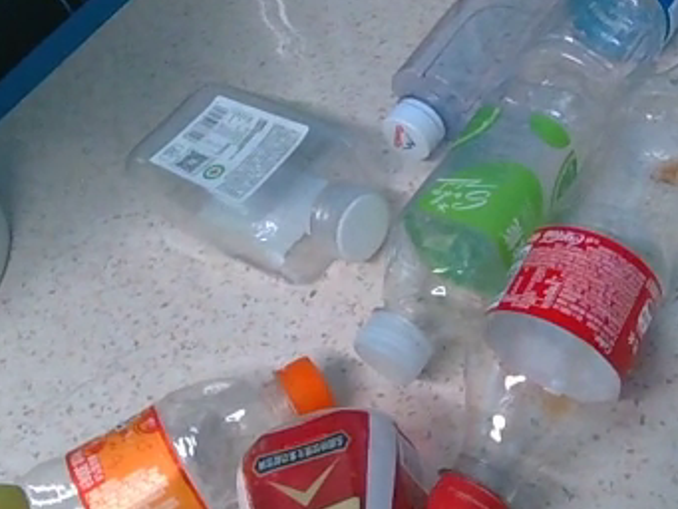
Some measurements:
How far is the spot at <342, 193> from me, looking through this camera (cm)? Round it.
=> About 40 centimetres.
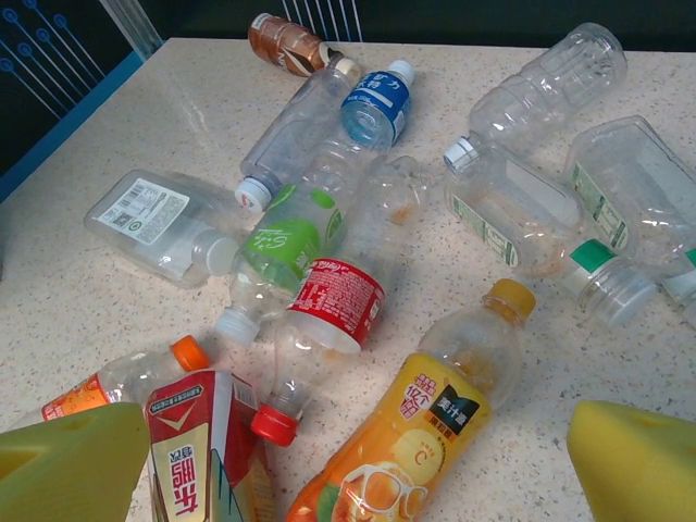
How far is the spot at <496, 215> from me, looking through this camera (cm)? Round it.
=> About 31 centimetres.
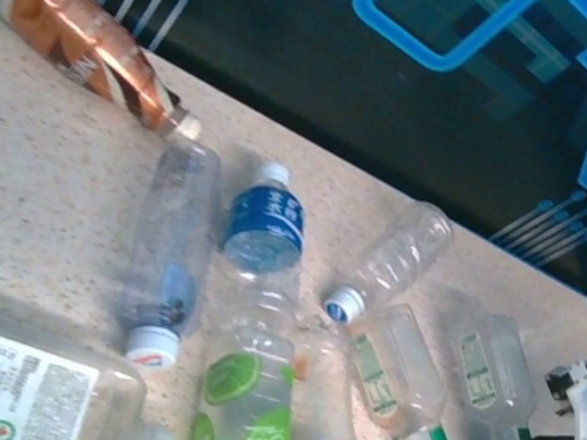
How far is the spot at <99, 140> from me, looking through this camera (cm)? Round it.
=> About 52 centimetres.
